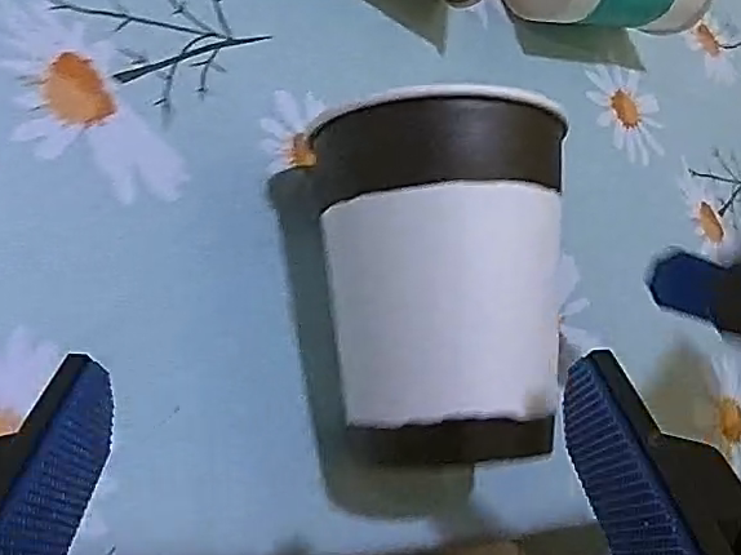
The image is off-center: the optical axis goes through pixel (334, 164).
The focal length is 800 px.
What would the coordinates of the black-and-white paper cup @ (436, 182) be in the camera's reference frame (x forward, y right, z up), in cm?
=> 18.9, 2.2, -0.4
